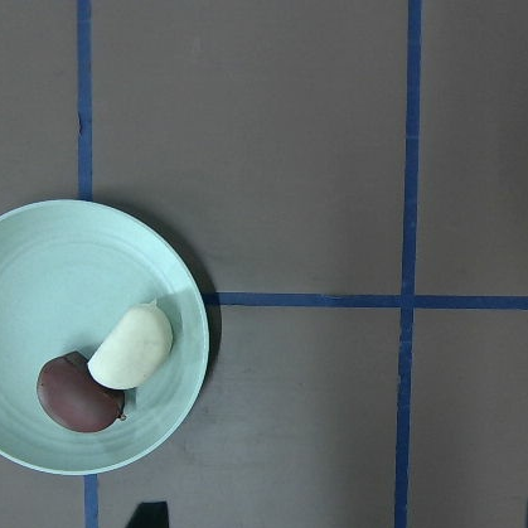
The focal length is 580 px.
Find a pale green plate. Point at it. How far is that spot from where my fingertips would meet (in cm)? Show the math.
Where the fingertips would meet: at (343, 513), depth ~ 16.0 cm
Pale green plate: at (38, 286), depth ~ 44.1 cm
Ahead = object depth - fingertip depth = 44.1 - 16.0 = 28.1 cm
Right of the fingertips ~ -21.0 cm
Down from the fingertips ~ -7.0 cm
Straight-line distance = sqrt(ahead**2 + right**2 + down**2) = sqrt(28.1**2 + (-21.0)**2 + (-7.0)**2) = 35.8 cm
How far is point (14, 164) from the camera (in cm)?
43.7
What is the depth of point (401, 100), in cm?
43.2
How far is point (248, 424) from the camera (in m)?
0.452
